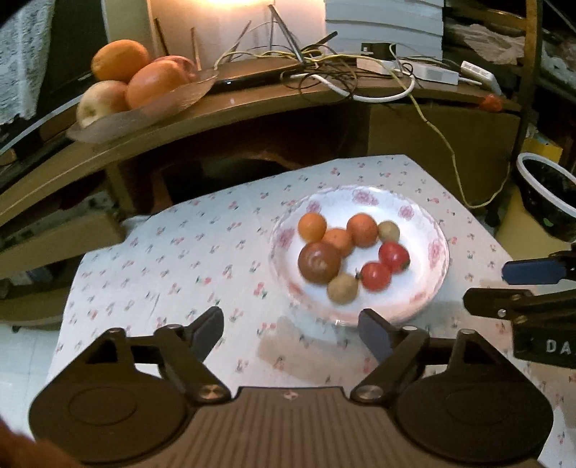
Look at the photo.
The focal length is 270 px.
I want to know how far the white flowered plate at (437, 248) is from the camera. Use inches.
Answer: I'd say 10 in.
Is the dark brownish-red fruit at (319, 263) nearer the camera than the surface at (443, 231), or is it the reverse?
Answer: It's the dark brownish-red fruit at (319, 263).
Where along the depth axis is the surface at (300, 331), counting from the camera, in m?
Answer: Around 0.24 m.
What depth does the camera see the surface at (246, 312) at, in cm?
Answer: 26 cm from the camera.
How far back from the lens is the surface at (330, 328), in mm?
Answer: It's 238 mm away.
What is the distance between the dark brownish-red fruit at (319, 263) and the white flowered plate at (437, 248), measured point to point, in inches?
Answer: Estimated: 5 in.
